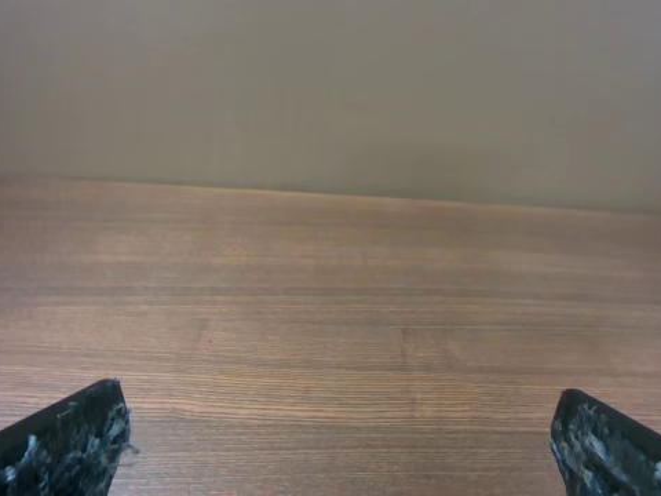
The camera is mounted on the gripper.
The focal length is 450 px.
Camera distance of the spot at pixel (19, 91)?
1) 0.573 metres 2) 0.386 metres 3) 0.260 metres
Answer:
1
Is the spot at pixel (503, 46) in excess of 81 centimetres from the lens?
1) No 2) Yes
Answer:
1
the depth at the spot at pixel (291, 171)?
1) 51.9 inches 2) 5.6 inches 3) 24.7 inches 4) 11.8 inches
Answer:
3
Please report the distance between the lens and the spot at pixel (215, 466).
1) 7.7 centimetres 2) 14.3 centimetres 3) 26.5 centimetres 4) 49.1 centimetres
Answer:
3
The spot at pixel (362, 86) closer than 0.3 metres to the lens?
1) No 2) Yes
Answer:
1
